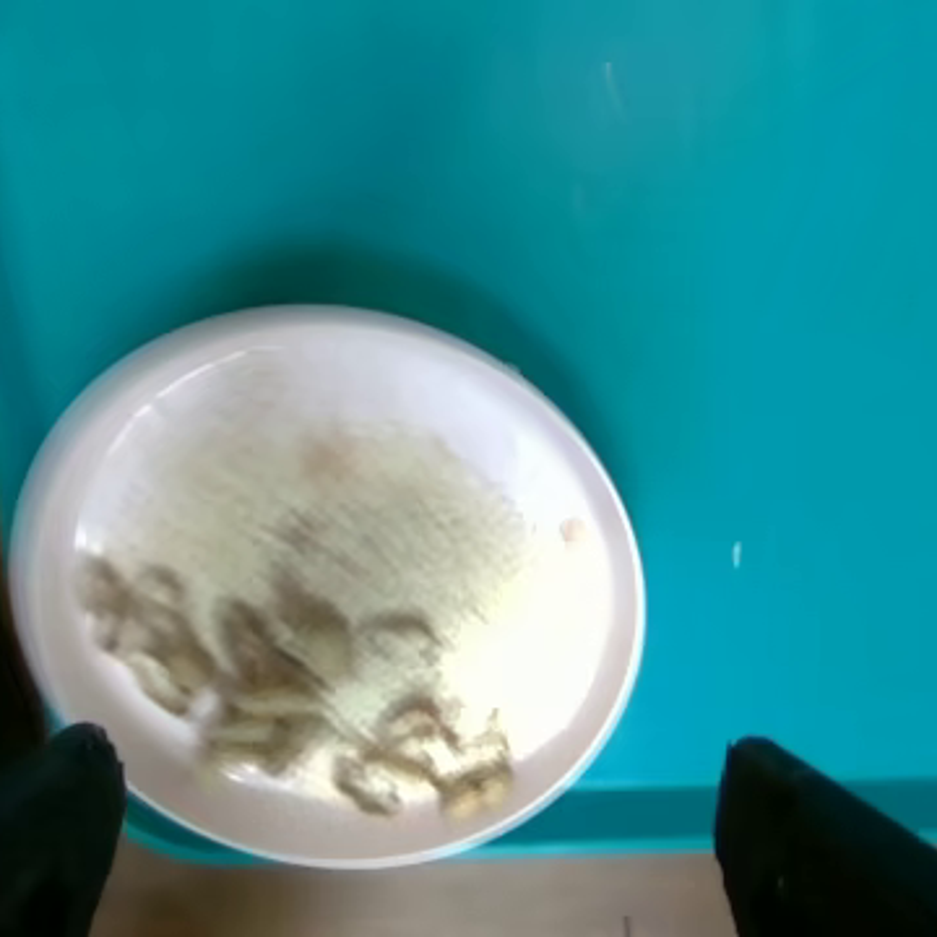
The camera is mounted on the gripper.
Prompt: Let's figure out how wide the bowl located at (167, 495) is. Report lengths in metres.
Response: I'd say 0.191 m.

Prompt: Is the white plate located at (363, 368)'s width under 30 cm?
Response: yes

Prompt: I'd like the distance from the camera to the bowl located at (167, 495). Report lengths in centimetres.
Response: Somewhere near 25.7 cm.

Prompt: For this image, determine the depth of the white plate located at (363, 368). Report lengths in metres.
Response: Estimated at 0.235 m.

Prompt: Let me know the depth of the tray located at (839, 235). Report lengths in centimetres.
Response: It's roughly 23.1 cm from the lens.

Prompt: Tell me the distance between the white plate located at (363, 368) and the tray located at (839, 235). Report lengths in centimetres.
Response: Roughly 13.6 cm in a straight line.

